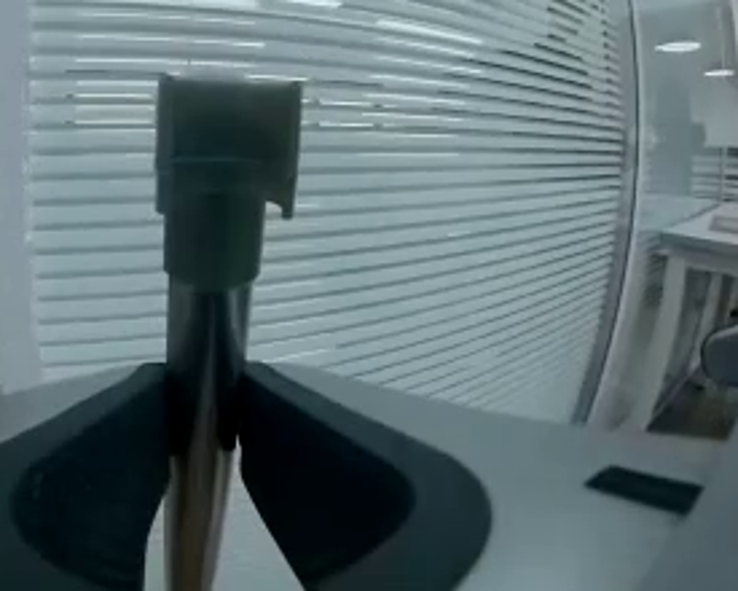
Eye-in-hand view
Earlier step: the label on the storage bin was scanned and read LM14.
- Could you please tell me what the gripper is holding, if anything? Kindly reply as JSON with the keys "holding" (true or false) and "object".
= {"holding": true, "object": "shiny metal rod with a dark blocky head"}
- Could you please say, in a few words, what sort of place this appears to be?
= An office-like room with blinds
- So is the thin handle seen at column 205, row 259 further from the camera than 200 mm, would you say? Answer yes or no.
= No.
- Camera-to-surface at column 81, row 73 range, in mm?
= 227
- In this photo, does the surface at column 248, row 243 lie less than 200 mm from the point the shot was taken from? Answer yes or no.
= Yes.
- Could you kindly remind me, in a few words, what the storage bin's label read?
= It read LM14
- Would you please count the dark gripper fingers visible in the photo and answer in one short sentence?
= There are two dark gripper fingers visible.
- In three-dimensional space, how far apart are the thin handle seen at column 205, row 259 and the surface at column 81, row 73, in mm?
= 283
